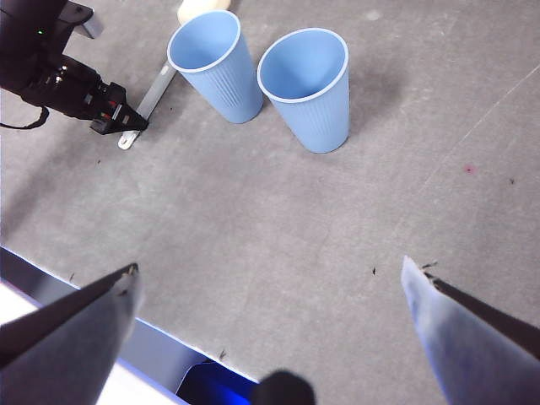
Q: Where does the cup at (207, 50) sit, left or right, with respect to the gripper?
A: Left, no doubt.
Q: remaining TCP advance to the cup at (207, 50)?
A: Around 35.5cm forward.
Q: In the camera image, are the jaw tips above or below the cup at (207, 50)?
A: In the camera image, the jaw tips are below the cup at (207, 50).
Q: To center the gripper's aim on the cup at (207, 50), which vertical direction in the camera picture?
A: Move the hand up.
